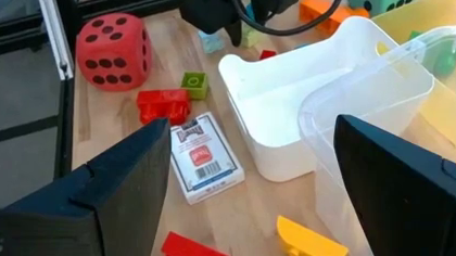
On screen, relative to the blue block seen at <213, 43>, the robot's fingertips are lower.
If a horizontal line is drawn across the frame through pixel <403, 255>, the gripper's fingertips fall above it.
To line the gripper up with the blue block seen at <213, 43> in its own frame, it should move 3 centimeters to the left and 9 centimeters down.
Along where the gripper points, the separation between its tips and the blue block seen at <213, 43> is 42 centimeters.
